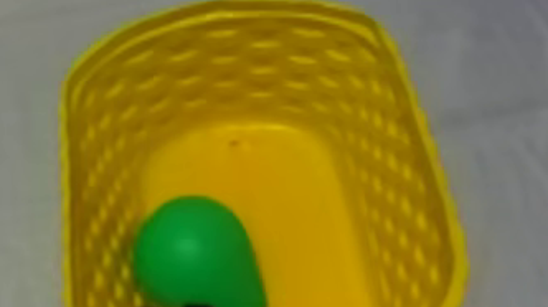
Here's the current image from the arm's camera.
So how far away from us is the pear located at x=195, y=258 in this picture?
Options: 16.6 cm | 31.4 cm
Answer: 31.4 cm
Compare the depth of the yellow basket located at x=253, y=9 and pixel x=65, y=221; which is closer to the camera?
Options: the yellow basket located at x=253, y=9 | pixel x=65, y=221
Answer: pixel x=65, y=221
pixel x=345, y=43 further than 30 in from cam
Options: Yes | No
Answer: No
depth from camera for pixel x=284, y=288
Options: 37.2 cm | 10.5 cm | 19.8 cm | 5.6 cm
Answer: 37.2 cm
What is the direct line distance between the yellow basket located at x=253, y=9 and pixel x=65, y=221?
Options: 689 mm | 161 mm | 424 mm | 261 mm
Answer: 161 mm
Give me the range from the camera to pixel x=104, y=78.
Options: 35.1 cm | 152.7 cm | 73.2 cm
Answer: 35.1 cm
